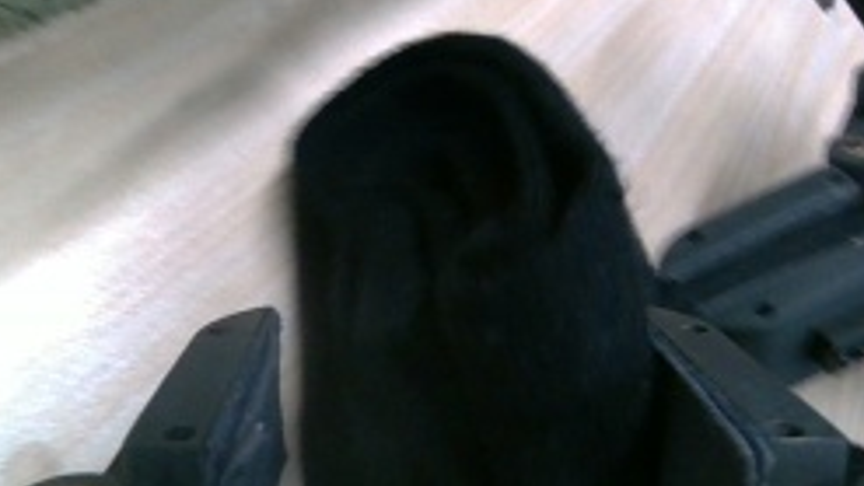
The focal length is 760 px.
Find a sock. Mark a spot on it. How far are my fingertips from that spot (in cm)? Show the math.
Where the fingertips would meet: at (443, 368), depth ≈ 11.4 cm
Sock: at (477, 354), depth ≈ 8.4 cm
Forward = object depth - fingertip depth = 8.4 - 11.4 = -3.0 cm
Right of the fingertips ≈ 0.1 cm
Down from the fingertips ≈ -0.3 cm
Distance = sqrt(forward^2 + right^2 + down^2) = sqrt((-3.0)^2 + 0.1^2 + (-0.3)^2) = 3.0 cm
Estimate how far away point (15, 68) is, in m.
0.106
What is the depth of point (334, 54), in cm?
14.3
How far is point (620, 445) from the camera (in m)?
0.084
